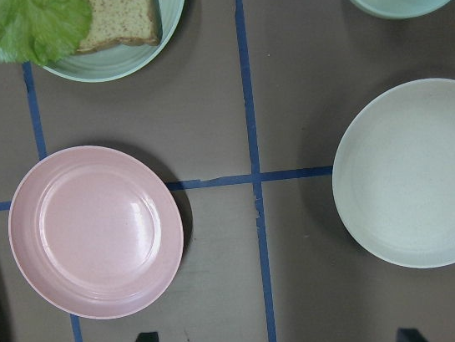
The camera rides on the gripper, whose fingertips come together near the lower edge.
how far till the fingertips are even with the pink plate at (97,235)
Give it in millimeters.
303 millimeters.
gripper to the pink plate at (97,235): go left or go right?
Left.
